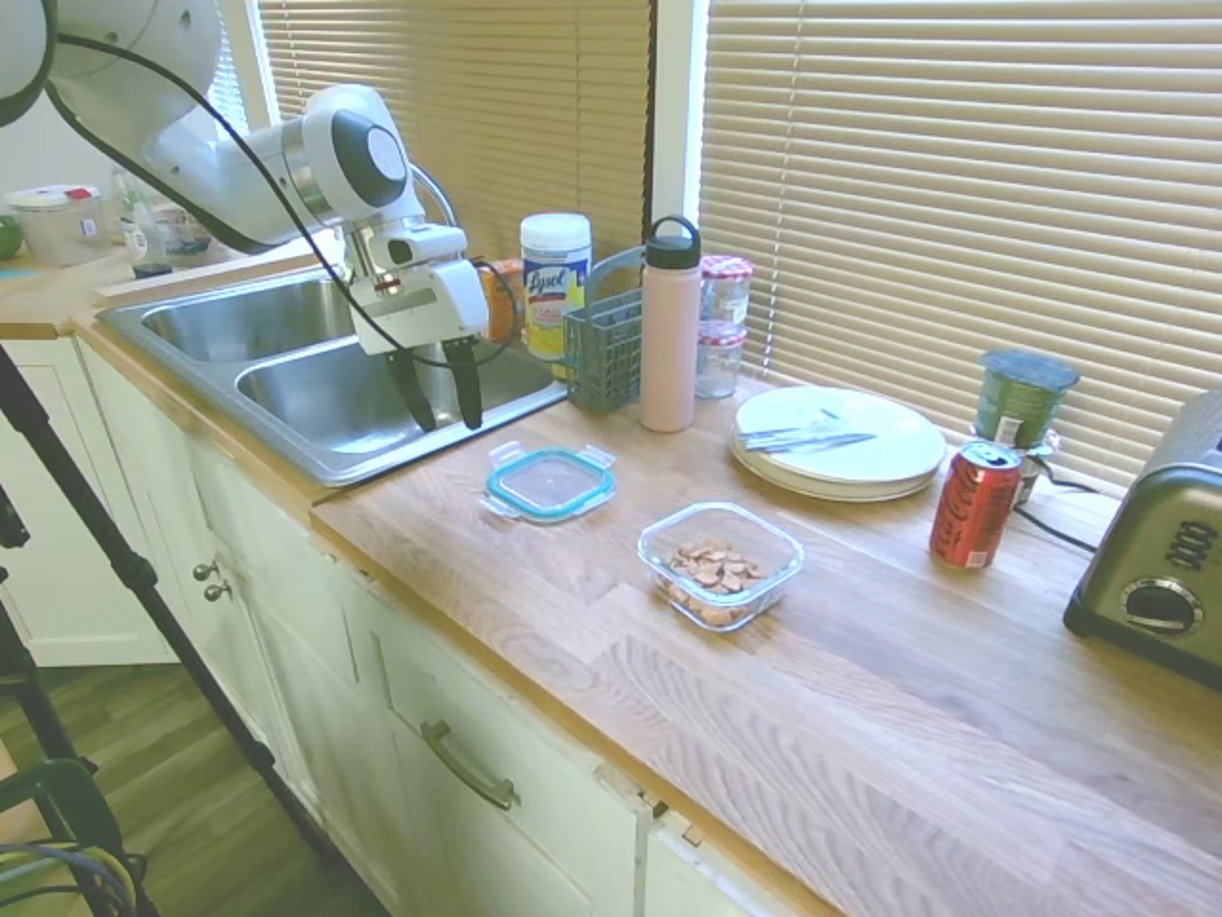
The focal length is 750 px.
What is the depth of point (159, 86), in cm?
44.7
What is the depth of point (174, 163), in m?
0.58
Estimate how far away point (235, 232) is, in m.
0.67
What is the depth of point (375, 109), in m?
0.72
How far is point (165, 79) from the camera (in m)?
0.44
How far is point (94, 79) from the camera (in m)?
0.42
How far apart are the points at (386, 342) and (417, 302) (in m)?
0.09
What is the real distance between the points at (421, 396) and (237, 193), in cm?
28.0
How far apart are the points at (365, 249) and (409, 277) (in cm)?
5.4
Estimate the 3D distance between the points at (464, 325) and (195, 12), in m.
0.34
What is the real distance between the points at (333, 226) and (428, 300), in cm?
11.1
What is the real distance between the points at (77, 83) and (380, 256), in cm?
32.0
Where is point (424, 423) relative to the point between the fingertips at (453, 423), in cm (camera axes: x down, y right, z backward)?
-0.1, -3.7, -1.9
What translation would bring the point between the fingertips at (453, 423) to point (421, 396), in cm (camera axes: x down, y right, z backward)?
-3.1, -4.0, -1.5
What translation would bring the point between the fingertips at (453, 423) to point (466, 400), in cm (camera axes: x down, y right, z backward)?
-2.2, 2.5, 5.0
